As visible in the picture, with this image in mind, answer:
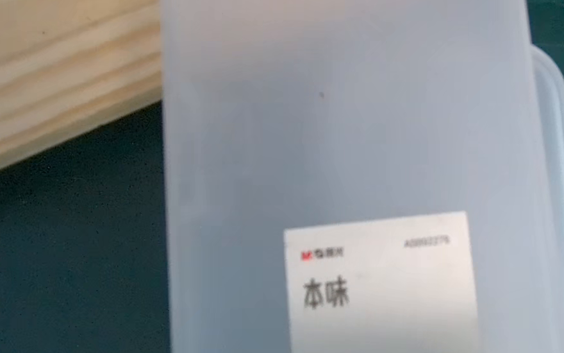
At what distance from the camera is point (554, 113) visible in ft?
0.364

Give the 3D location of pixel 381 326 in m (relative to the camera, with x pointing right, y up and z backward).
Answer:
(0.017, -0.023, -0.070)

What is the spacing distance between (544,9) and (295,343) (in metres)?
0.125

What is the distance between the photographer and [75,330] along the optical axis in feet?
0.473

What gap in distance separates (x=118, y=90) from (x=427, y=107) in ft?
0.265

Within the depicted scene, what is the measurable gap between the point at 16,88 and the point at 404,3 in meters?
0.099

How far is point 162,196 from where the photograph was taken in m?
0.140

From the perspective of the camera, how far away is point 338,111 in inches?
3.31

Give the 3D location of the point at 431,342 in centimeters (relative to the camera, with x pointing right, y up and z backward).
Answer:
(2.5, -2.6, -6.7)

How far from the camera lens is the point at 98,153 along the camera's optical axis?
0.145 metres

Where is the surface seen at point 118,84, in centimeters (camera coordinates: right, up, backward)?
(-3.9, 2.2, -12.5)

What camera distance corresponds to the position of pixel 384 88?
0.274ft

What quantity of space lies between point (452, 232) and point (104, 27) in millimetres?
103

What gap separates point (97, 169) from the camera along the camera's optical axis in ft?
0.473

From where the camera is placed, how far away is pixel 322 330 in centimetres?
7.1

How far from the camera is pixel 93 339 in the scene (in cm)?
14.3

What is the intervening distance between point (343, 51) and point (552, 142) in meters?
0.072
